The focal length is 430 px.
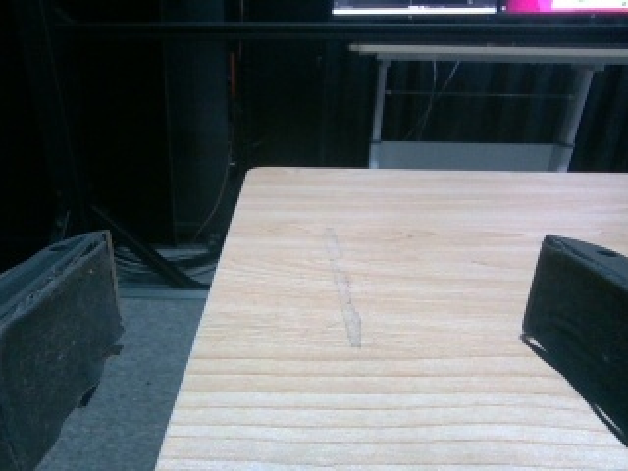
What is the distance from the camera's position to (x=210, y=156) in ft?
4.18

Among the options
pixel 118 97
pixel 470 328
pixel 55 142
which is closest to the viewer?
pixel 470 328

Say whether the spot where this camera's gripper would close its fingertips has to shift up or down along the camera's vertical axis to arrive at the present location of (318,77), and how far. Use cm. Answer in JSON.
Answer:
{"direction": "up", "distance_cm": 44.9}

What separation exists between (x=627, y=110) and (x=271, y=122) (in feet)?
3.38

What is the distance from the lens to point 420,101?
1258 millimetres

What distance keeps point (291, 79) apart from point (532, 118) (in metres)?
0.71

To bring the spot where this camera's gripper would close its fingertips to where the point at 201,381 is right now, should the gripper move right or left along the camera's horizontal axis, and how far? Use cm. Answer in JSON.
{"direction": "left", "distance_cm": 6.0}

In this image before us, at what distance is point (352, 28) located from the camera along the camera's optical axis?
0.81m

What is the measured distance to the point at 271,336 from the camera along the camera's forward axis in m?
0.25

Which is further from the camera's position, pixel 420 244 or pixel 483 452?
pixel 420 244

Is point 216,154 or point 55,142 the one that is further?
point 216,154

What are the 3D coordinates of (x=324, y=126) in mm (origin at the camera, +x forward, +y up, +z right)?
(1252, 319, 29)

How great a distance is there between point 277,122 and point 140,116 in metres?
0.40

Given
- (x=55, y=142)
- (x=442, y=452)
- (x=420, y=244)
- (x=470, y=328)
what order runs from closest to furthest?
(x=442, y=452)
(x=470, y=328)
(x=420, y=244)
(x=55, y=142)

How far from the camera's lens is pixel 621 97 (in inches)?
50.37

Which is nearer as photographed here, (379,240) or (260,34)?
(379,240)

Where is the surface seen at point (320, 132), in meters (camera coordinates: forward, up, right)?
(1.262, 0.304, 0.018)

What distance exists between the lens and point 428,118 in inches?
50.44

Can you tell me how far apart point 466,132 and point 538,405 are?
1200mm

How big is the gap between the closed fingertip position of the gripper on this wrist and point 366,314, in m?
0.17

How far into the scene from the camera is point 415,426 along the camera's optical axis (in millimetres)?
197

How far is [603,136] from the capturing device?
1324 millimetres

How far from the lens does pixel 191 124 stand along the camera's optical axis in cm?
123.1

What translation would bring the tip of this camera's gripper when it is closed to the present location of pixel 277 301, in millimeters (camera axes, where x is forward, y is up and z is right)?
(169, -36, -26)

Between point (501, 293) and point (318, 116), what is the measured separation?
1.02 m

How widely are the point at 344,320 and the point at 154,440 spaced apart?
717 mm

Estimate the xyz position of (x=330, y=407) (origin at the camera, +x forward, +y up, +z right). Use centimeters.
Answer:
(20.5, -8.2, 0.8)
